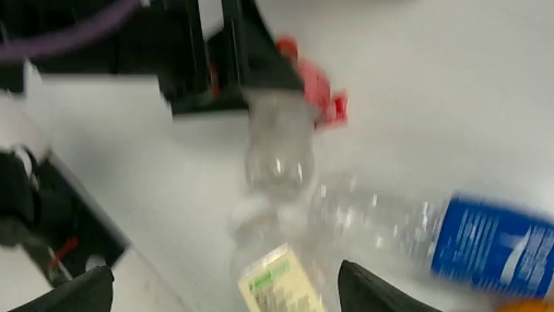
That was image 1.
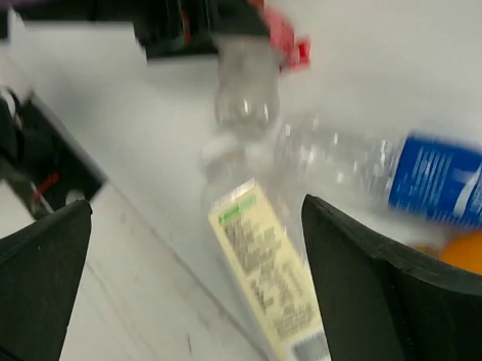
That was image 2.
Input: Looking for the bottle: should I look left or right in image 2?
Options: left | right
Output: right
